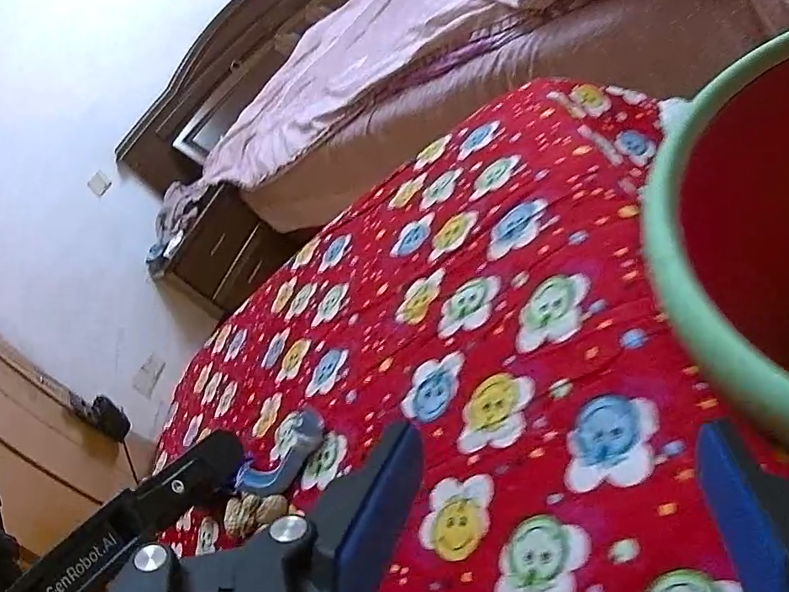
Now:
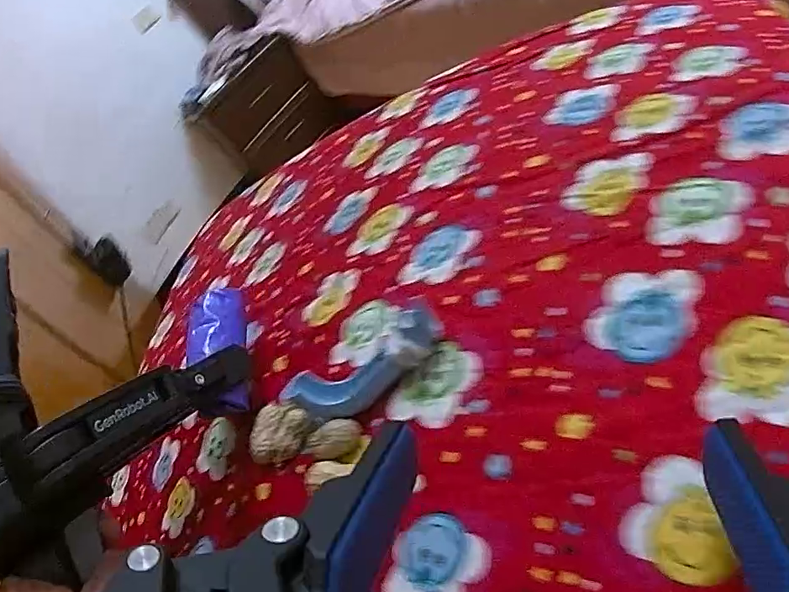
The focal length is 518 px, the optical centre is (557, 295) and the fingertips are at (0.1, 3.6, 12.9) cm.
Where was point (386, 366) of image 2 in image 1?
[293, 454]
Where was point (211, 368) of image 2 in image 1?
[187, 475]
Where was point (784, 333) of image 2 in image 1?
[508, 383]
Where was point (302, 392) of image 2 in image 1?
[245, 481]
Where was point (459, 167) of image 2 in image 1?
[338, 303]
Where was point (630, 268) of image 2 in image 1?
[427, 358]
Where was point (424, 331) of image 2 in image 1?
[315, 427]
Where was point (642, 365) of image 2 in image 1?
[430, 423]
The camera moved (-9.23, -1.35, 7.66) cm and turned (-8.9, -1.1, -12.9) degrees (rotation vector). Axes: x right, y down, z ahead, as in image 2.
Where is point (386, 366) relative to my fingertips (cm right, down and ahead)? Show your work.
Same point in image 1: (293, 454)
Lens distortion: too large to triangulate
Depth by eye ≈ 19.8 cm
Right of the camera ≈ -6.8 cm
Down from the camera ≈ 2.9 cm
From the fingertips = (right, down, depth) − fingertips = (-6.8, 2.9, 19.8) − (0.1, 3.6, 12.9) = (-6.9, -0.7, 6.9) cm
If I closed now, would that point be between the fingertips? no
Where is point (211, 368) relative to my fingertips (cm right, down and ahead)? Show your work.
Same point in image 1: (187, 475)
Lens distortion: too large to triangulate
Depth by eye ≈ 20.0 cm
Right of the camera ≈ -16.1 cm
Down from the camera ≈ 3.4 cm
From the fingertips = (right, down, depth) − fingertips = (-16.1, 3.4, 20.0) − (0.1, 3.6, 12.9) = (-16.2, -0.2, 7.1) cm
If I closed now, would that point be between the fingertips? no
